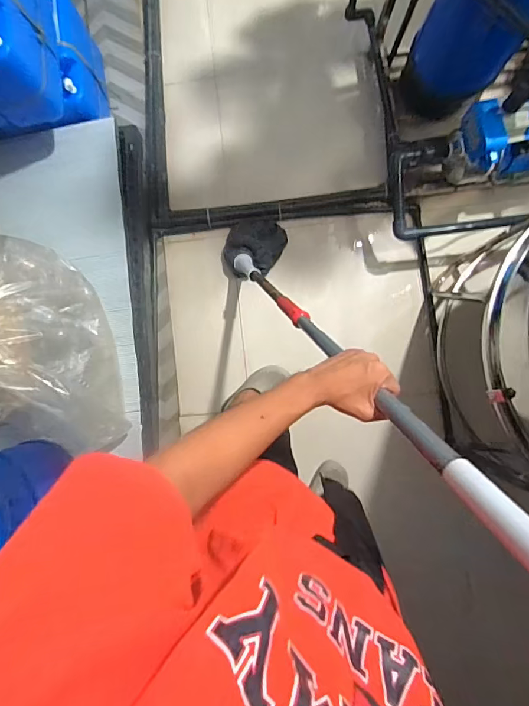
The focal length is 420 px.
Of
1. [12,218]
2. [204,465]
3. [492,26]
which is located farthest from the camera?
[12,218]

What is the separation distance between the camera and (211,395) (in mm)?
1425

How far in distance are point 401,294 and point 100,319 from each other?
3.256ft

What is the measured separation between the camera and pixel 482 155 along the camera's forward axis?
109.7cm

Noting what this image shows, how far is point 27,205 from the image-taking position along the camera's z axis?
1232mm

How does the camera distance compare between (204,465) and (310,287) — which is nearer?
(204,465)

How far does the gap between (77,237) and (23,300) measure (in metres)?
0.298

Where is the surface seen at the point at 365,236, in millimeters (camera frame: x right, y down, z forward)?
(348, -419, 1468)

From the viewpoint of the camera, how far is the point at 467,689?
1.629m

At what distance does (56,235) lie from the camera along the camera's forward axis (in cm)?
120.7

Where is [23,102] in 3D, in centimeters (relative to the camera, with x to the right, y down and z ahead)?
(-63.3, -65.9, 98.5)

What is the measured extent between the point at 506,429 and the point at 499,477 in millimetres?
377

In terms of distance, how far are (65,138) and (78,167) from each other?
10.8cm

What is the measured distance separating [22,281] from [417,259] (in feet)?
4.066

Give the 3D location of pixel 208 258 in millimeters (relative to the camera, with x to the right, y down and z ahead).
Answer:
(-202, -340, 1435)

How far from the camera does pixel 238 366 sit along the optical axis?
4.697ft

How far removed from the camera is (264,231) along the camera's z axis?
55.63 inches

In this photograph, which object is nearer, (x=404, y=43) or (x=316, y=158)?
(x=404, y=43)

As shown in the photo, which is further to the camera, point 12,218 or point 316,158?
point 316,158

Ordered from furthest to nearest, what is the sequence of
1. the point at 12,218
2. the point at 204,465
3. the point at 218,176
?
the point at 218,176
the point at 12,218
the point at 204,465

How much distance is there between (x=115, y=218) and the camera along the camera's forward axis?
1.231m

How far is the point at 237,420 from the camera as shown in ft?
1.480

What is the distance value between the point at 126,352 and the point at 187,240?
18.78 inches
